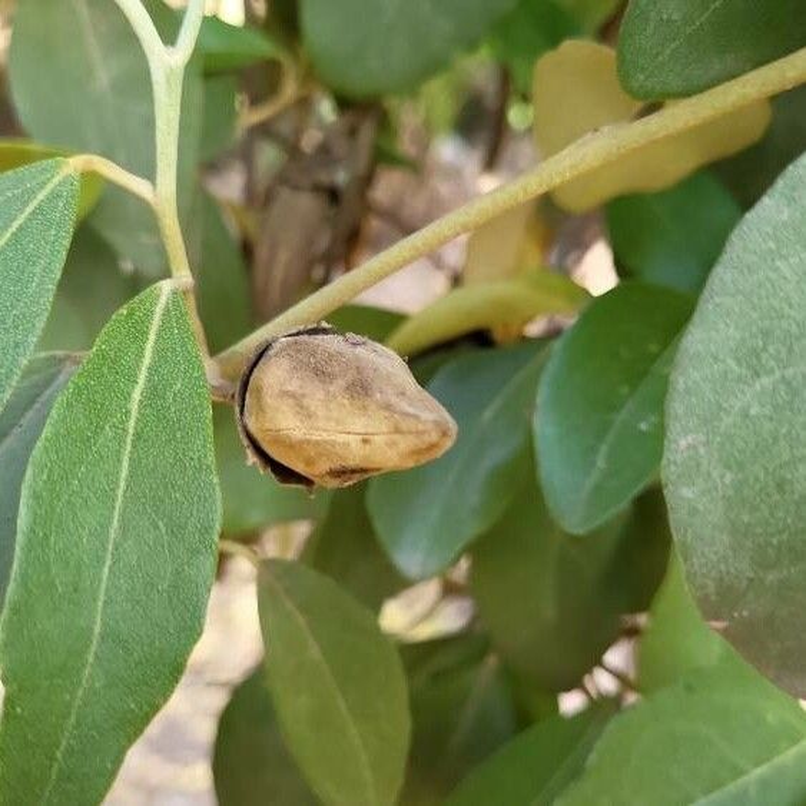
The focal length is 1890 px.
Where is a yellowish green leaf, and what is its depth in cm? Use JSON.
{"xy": [606, 103], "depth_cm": 26.6}
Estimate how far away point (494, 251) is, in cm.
32.3
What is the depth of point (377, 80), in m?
0.296
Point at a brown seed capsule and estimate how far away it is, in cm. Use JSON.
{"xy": [335, 411], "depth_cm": 20.0}
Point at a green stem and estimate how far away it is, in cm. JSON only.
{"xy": [115, 175], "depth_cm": 22.0}
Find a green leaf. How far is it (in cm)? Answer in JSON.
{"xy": [606, 404], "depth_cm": 25.5}
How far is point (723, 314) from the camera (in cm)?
18.5
